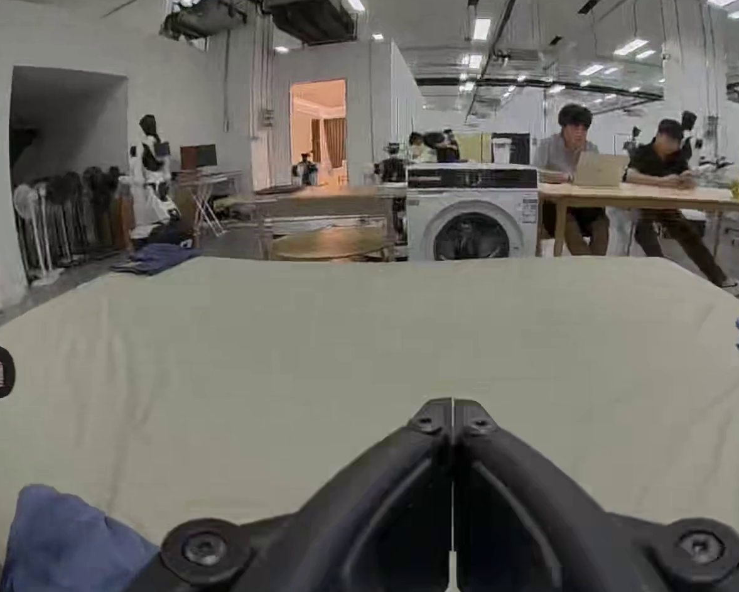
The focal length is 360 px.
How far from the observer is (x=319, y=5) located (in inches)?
160.87

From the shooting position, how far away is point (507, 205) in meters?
1.406

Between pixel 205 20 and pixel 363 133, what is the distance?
3451 mm

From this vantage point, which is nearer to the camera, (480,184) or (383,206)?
(480,184)

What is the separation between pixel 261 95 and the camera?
18.526 feet

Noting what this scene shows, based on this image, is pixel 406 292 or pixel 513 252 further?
pixel 513 252

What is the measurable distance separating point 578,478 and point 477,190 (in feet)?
4.266

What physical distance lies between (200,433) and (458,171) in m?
1.339

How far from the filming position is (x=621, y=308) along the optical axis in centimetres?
65.2

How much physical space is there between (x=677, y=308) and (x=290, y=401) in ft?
2.642

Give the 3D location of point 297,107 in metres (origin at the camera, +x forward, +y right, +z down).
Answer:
(6.100, -1.511, -3.452)

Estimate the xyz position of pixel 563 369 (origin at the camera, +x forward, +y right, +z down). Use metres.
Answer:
(0.497, 0.296, 0.124)

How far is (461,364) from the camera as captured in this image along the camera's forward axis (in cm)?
55.5

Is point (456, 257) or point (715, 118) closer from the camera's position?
point (456, 257)

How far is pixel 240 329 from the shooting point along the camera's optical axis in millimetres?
728

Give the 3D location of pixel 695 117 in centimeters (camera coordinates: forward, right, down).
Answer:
(246.8, 361.3, -196.0)

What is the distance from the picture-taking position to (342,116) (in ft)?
19.952

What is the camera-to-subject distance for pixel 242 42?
197.57 inches

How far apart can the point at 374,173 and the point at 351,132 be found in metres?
3.587

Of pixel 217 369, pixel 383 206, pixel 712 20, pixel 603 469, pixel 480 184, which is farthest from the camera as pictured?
pixel 712 20

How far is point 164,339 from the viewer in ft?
2.261

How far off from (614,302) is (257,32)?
22.285 ft

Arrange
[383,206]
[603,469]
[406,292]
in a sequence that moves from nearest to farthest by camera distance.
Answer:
[603,469]
[406,292]
[383,206]
